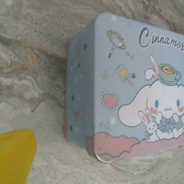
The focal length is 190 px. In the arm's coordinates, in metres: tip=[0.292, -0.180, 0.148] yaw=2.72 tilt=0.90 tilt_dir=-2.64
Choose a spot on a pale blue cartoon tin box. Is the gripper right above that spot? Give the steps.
Pale blue cartoon tin box: at (141, 92)
Where the gripper would land: (45, 124)
Offset right in the picture ~ 0.066 m
Offset up in the picture ~ 0.032 m
Picture right, in the arm's axes = (cos(yaw), sin(yaw)) = (cos(2.72), sin(2.72)) = (-0.912, 0.409)
Picture up, in the arm's axes = (-sin(yaw), cos(yaw)) = (-0.409, -0.912)
Move = offset right * picture right + offset up * picture up = 0.066 * (-0.912, 0.409) + 0.032 * (-0.409, -0.912) = (-0.073, -0.002) m
Goal = tip + move = (0.292, -0.180) + (-0.073, -0.002) = (0.219, -0.182) m
Length of the move = sqrt((-0.073)**2 + (-0.002)**2) = 0.073 m
Lined up (within 0.02 m)? 0.073 >= 0.02, so no
